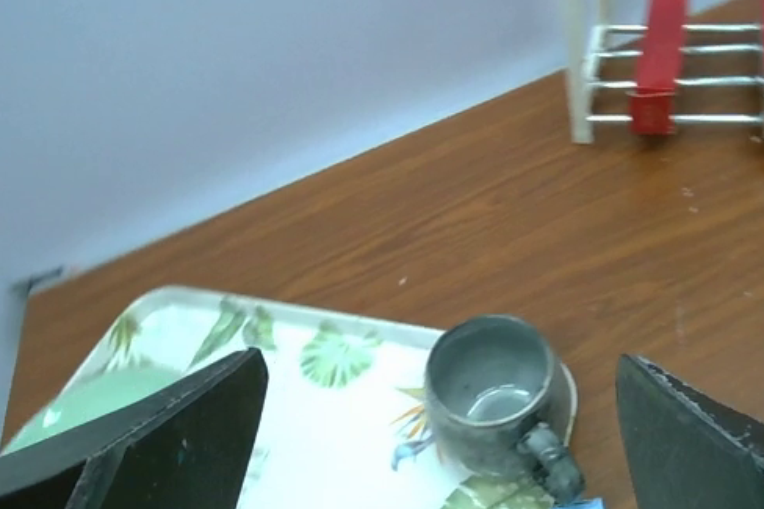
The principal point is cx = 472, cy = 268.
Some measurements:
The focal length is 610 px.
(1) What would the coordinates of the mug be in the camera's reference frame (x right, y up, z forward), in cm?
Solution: 1.7, -7.5, 44.2
